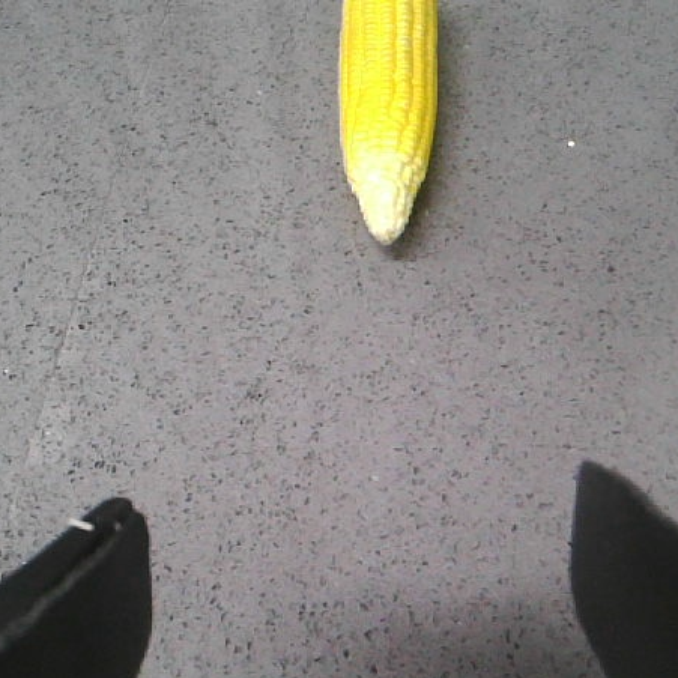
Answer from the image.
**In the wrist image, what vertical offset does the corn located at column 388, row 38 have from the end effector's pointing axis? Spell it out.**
Up: eighty-two millimetres.

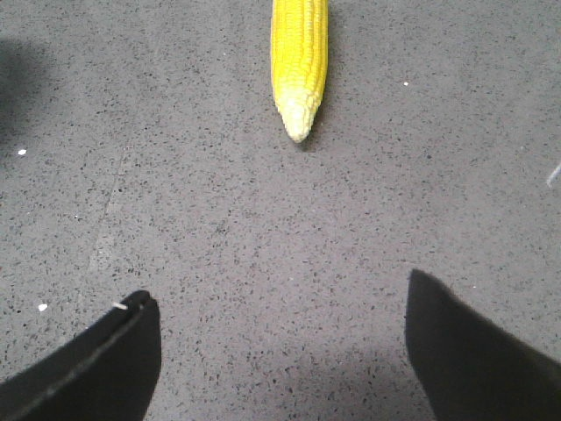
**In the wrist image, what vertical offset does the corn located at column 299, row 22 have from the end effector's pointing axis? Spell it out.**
Up: eighty-two millimetres.

